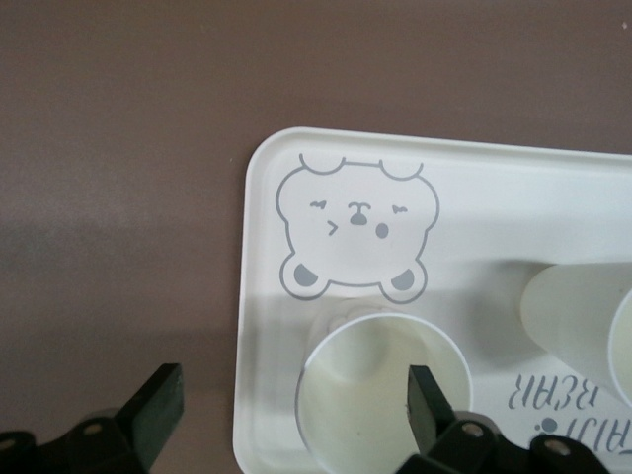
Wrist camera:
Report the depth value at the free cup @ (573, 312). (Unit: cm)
19.6 centimeters
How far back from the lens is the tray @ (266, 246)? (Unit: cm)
23.5 centimeters
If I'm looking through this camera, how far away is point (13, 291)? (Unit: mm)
227 millimeters
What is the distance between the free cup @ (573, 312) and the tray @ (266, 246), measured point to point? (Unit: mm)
172 millimeters
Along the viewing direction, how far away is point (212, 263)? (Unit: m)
0.236 meters
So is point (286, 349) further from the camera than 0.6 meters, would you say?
no
